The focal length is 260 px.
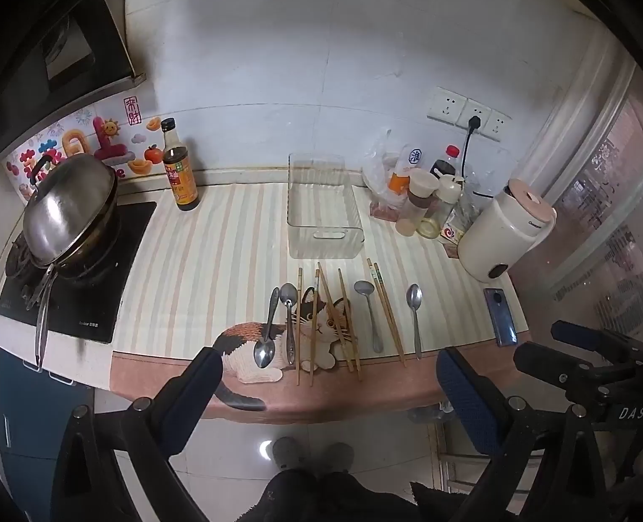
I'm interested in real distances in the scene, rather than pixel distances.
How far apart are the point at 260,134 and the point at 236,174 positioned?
136 mm

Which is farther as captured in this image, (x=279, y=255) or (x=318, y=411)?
(x=279, y=255)

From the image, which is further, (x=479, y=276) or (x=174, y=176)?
(x=479, y=276)

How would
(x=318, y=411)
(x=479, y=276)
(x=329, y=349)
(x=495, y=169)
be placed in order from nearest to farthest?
(x=318, y=411) < (x=329, y=349) < (x=479, y=276) < (x=495, y=169)

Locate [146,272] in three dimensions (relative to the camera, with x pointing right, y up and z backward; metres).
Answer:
(-0.394, -0.021, -0.484)

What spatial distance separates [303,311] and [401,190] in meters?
0.39

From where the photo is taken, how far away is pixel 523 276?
2.218 feet

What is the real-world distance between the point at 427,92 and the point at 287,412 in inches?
28.95

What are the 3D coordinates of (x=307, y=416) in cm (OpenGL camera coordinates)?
(-2.7, -28.0, -40.5)

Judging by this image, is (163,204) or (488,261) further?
(163,204)

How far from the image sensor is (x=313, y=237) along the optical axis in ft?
1.64

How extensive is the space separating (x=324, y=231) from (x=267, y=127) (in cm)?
30.7

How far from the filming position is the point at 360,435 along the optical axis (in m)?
0.98

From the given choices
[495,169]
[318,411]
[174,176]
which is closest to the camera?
[318,411]

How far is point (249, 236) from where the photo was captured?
573 mm

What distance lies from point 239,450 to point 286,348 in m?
0.86

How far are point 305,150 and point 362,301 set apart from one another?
40.4cm

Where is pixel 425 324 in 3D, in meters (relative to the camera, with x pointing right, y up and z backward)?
(0.217, -0.132, -0.495)

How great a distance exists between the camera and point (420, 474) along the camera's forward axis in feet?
2.85

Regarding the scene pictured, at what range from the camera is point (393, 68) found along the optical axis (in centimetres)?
43.5

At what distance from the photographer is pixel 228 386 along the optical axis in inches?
15.12

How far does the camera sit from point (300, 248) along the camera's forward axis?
0.53m

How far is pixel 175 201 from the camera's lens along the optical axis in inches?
24.06
